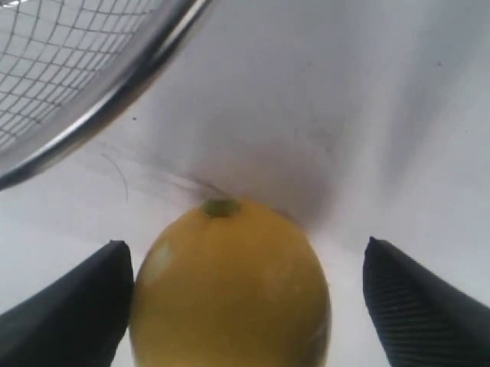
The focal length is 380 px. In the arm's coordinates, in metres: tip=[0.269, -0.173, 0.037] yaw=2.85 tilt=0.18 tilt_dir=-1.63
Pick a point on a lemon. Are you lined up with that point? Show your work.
Lemon: pixel (230, 284)
Going straight down, the gripper lands at: (249, 267)
Offset right in the image ≈ -0.003 m
Offset up in the image ≈ 0.007 m, after correcting for the viewing angle (in raw pixels, the point is below the landing spot)
Image right, in the arm's axes = (cos(yaw), sin(yaw)) = (cos(2.85), sin(2.85)) = (-0.958, 0.287)
Image up, in the arm's axes = (-sin(yaw), cos(yaw)) = (-0.287, -0.958)
Move = offset right × image right + offset up × image up = -0.003 × (-0.958, 0.287) + 0.007 × (-0.287, -0.958) = (0.001, -0.008) m
Target = tip + move = (0.269, -0.173) + (0.001, -0.008) = (0.270, -0.181) m
Distance to move = √(0.001² + (-0.008)²) = 0.008 m
Lined up (within 0.02 m)? 0.008 < 0.02, so yes
